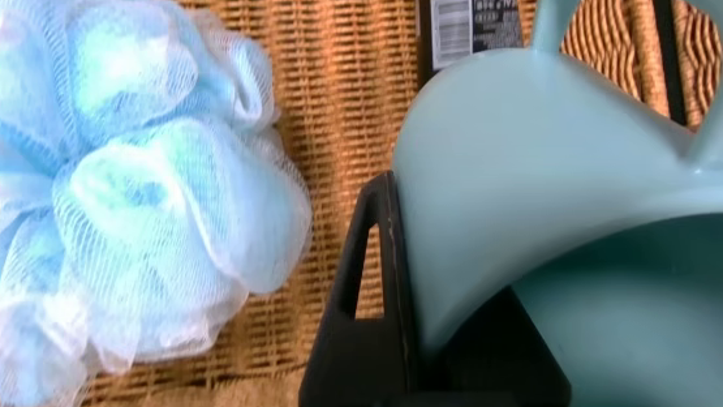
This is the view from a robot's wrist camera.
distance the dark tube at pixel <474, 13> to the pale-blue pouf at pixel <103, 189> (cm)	17.0
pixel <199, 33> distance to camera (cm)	13.5
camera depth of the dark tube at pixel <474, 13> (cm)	19.5
